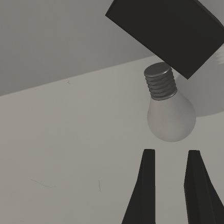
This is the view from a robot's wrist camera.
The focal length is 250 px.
<question>How far away from the viewer does the bulb sit? Use a full sentence.</question>
<answer>The bulb appears at a camera distance of 6.0 inches.</answer>
